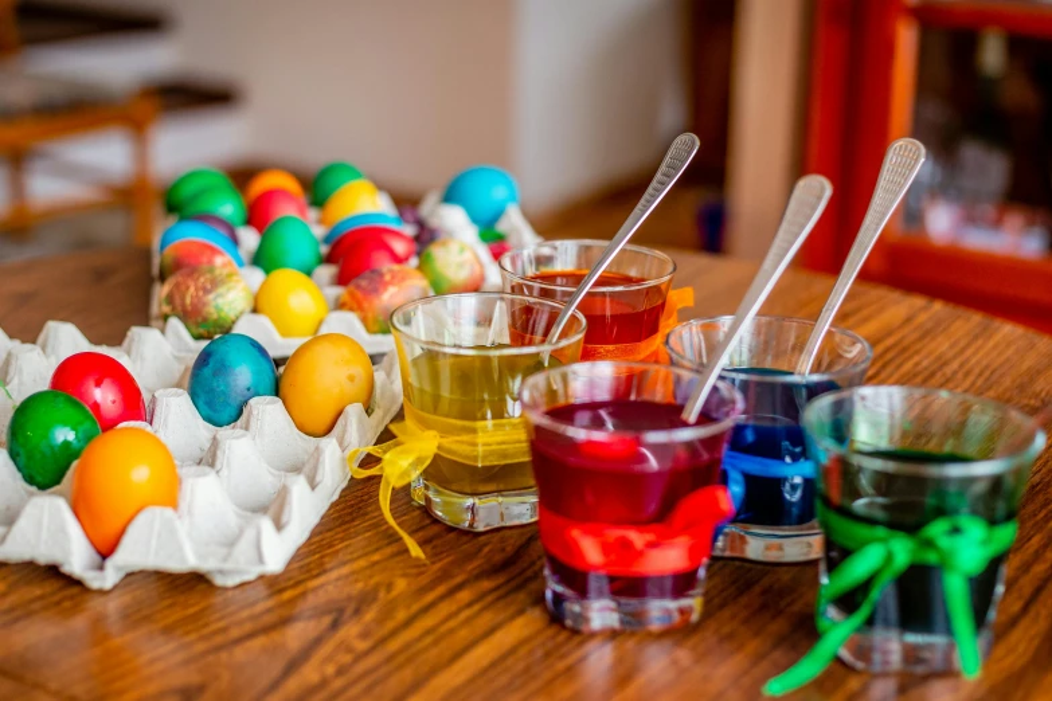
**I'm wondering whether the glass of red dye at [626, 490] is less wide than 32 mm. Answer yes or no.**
No.

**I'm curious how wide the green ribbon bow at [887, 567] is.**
It's about 79 mm across.

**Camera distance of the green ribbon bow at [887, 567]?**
Close to 629 mm.

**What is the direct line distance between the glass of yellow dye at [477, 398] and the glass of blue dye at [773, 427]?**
118 mm or so.

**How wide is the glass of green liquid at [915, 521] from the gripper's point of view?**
My estimate is 69 mm.

